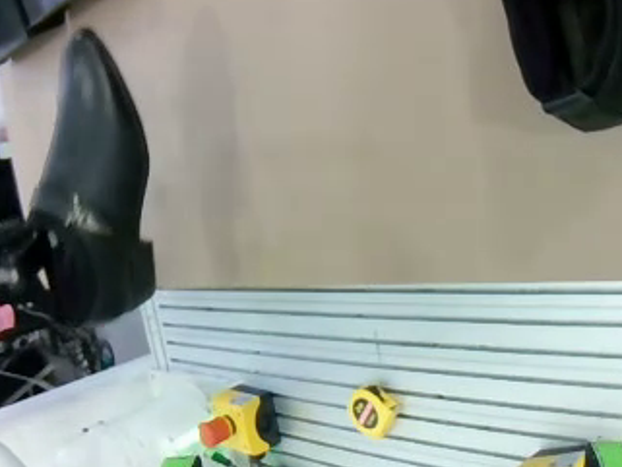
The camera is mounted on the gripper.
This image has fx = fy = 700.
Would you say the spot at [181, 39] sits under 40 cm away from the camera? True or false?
false
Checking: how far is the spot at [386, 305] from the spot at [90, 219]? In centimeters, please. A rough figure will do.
34 cm
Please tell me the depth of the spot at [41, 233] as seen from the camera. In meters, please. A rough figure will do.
0.62 m
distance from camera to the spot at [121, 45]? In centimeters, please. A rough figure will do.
79 cm
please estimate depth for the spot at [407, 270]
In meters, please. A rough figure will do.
0.56 m
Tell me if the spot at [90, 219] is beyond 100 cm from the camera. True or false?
false
